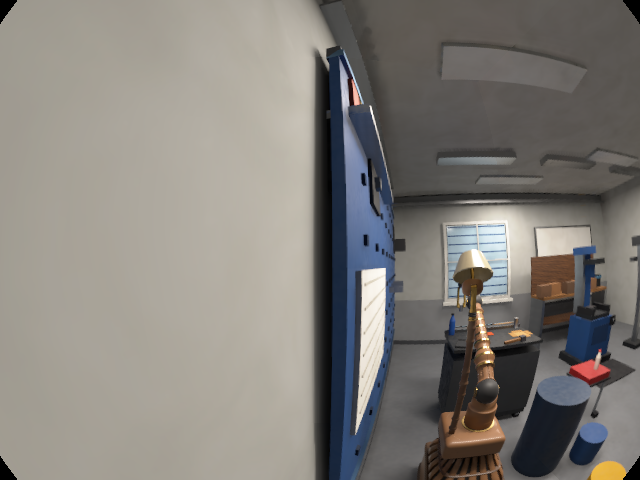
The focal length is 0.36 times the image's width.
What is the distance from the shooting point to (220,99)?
27.5 cm

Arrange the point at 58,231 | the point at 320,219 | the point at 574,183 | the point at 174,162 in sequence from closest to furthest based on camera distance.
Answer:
the point at 58,231 < the point at 174,162 < the point at 320,219 < the point at 574,183

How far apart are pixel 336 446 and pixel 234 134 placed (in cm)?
86.4

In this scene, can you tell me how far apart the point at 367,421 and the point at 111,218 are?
143.3 centimetres

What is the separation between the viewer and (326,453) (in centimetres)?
61.6

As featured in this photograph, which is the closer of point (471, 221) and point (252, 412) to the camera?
point (252, 412)

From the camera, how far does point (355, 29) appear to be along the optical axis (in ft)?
3.45

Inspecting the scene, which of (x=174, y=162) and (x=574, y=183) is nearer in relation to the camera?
(x=174, y=162)

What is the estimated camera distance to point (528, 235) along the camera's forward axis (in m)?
3.58

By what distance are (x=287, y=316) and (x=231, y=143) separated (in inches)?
13.18

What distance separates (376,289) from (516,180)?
4.07 meters

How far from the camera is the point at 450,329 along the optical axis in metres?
2.08

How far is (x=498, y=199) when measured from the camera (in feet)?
12.36

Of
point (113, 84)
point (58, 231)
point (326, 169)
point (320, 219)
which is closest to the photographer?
point (58, 231)

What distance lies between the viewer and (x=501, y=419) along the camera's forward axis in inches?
52.55

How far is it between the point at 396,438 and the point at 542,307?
3.40 metres

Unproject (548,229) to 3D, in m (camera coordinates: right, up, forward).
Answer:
(4.961, 0.228, 3.310)

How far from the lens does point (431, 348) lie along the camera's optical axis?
3.85 m

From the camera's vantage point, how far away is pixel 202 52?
0.22 metres

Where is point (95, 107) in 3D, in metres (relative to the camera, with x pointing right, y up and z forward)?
(-0.201, 0.119, 0.113)

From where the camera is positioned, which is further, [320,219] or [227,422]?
[320,219]

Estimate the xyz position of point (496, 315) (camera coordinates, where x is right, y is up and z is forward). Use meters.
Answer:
(3.642, -1.558, 3.660)

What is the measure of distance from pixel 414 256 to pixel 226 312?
15.349 ft
